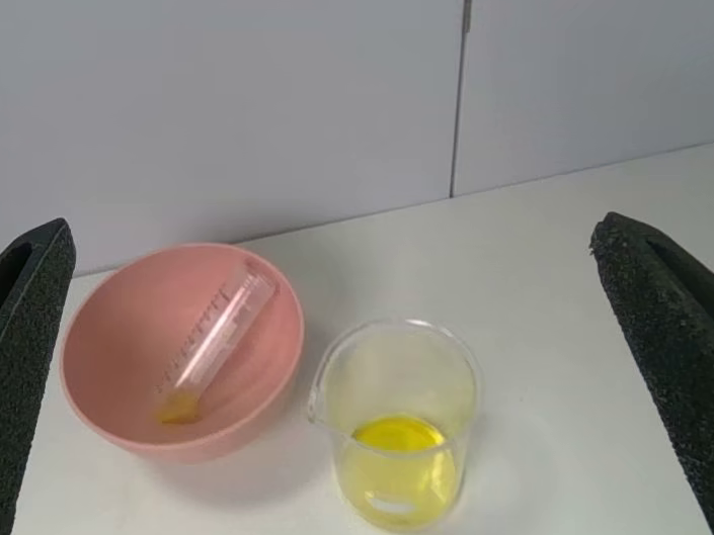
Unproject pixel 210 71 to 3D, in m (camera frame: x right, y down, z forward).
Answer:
(-0.095, -0.126, 0.410)

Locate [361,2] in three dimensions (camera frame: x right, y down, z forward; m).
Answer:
(0.002, -0.164, 0.403)

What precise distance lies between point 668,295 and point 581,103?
1.479 ft

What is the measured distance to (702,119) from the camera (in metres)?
0.562

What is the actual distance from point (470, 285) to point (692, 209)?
0.611 ft

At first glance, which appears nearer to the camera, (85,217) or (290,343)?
(290,343)

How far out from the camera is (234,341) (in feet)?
1.370

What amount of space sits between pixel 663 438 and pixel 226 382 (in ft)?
0.896

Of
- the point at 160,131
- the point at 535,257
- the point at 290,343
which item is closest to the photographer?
the point at 290,343

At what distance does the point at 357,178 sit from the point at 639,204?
0.223m

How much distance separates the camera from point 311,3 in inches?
15.54

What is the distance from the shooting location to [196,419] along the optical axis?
0.420 meters

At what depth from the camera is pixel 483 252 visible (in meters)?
0.514

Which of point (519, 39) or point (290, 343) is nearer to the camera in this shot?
point (290, 343)

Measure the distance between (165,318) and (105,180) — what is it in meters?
0.109

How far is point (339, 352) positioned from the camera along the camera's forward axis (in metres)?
0.343

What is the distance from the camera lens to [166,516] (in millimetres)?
395

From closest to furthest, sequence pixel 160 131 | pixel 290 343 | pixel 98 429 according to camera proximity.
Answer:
pixel 98 429, pixel 290 343, pixel 160 131

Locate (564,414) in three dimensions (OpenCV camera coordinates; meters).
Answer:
(0.129, 0.092, 0.428)

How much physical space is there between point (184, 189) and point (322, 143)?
0.355ft

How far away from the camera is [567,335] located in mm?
464

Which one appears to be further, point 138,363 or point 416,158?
point 416,158

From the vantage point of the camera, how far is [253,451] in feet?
1.383
